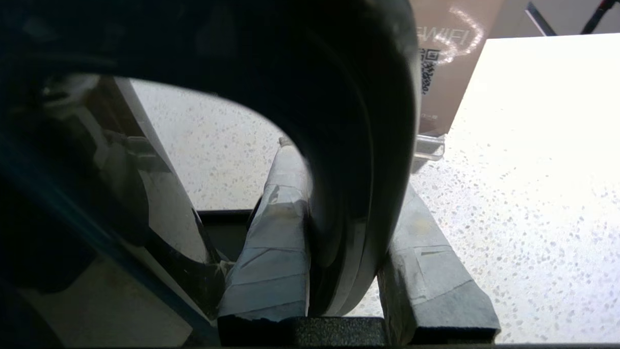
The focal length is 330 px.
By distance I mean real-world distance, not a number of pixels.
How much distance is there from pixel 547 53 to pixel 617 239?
9.50 inches

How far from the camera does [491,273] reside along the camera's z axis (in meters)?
0.24

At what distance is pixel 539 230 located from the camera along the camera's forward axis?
0.26 m

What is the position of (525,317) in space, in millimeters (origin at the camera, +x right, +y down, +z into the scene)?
(147, 98, 221)

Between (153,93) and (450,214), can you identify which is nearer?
(450,214)

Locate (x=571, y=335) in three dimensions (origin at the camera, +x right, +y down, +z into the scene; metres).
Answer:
(0.172, 0.106, 0.214)

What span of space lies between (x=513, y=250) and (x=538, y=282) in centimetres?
2.7

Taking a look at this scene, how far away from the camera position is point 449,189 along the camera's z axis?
0.930ft

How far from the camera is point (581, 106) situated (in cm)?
33.3

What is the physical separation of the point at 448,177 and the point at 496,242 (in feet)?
0.22

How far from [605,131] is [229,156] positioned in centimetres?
36.0

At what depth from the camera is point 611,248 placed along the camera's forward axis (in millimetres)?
246

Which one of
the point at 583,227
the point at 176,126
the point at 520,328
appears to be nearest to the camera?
the point at 520,328

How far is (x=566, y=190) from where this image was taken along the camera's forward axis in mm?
277

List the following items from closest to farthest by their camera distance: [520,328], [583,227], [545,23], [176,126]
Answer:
[520,328] → [583,227] → [176,126] → [545,23]

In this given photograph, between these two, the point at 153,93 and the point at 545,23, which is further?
the point at 545,23

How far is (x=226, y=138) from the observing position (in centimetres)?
32.5

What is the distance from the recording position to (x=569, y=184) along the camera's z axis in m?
0.28

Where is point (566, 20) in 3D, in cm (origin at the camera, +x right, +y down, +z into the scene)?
(77.4, -46.4, 98.9)

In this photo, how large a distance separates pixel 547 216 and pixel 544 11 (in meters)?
1.15

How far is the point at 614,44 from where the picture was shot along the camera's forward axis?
1.285 ft

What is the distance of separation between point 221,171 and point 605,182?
0.34 m
